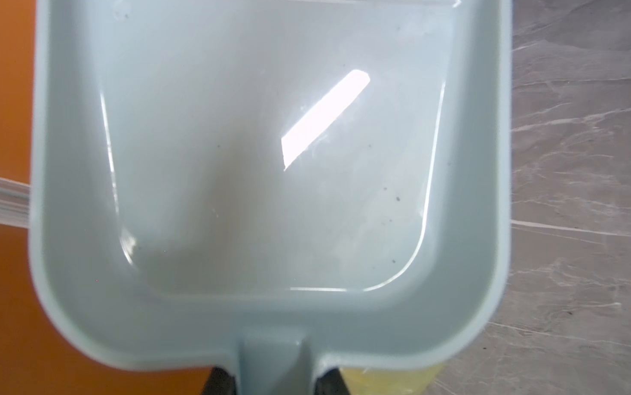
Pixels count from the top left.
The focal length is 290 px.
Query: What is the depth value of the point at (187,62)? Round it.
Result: About 0.07 meters from the camera.
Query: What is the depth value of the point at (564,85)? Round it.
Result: About 0.42 meters from the camera.
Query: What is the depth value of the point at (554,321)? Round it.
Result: About 0.37 meters from the camera.
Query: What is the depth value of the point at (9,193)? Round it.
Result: About 0.36 meters from the camera.
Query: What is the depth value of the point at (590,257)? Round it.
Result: About 0.37 meters from the camera.
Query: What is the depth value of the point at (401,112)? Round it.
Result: About 0.09 meters from the camera.
